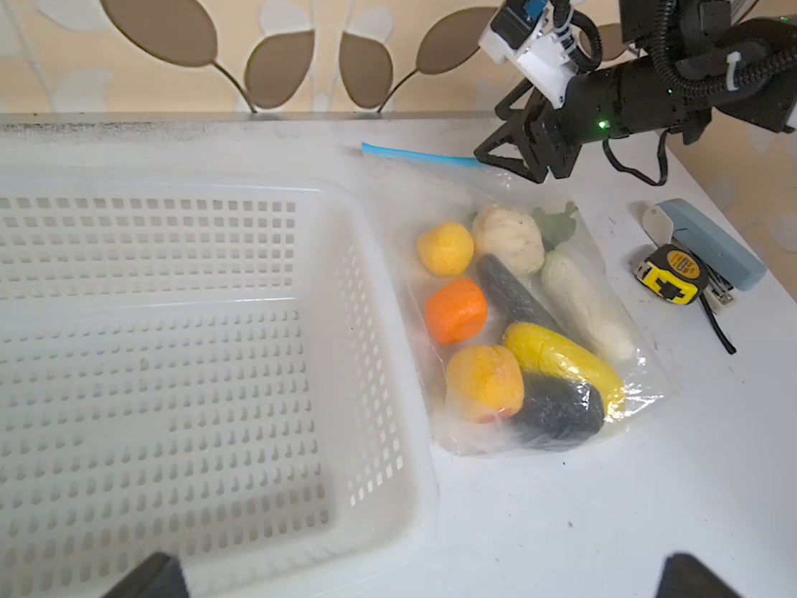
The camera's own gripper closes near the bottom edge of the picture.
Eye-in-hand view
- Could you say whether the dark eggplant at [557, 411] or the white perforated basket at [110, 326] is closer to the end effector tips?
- the dark eggplant
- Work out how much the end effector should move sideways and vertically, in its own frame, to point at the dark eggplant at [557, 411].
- right by 112 mm, then down by 156 mm
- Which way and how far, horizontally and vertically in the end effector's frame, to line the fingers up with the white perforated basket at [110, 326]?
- left by 235 mm, then down by 88 mm
